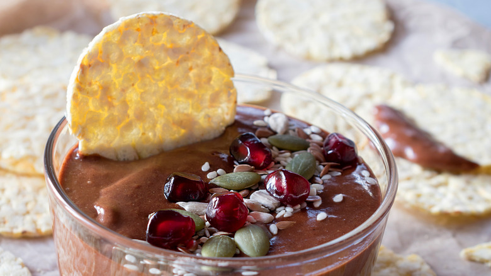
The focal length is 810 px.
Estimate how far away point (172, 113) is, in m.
0.23
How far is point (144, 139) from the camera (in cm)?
22.0
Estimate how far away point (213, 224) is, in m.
0.19
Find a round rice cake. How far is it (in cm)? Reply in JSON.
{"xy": [150, 87], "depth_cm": 21.9}
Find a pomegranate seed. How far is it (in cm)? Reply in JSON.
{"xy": [169, 229], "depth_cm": 18.2}
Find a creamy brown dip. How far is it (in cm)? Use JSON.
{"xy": [150, 174], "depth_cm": 20.9}
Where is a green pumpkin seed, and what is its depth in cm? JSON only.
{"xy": [237, 180], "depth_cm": 20.6}
